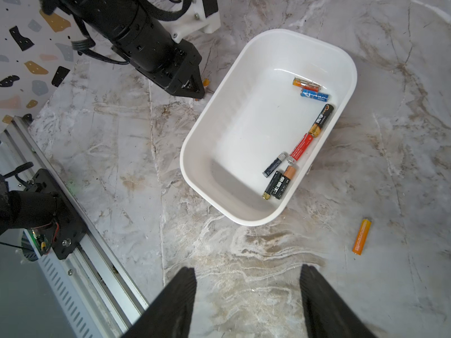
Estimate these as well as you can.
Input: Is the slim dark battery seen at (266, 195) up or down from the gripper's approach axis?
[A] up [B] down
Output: B
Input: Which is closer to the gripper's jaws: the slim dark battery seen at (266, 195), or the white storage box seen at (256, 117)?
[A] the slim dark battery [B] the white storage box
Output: A
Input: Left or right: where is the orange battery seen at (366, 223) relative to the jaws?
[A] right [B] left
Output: A
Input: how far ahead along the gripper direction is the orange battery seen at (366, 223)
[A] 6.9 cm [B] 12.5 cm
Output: B
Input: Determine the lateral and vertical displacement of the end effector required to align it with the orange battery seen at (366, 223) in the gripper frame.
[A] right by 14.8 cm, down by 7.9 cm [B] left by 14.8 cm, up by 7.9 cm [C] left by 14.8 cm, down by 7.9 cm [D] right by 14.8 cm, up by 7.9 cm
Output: A
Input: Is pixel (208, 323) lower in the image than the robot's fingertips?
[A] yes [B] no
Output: A
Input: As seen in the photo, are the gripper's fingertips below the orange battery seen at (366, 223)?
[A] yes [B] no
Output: A
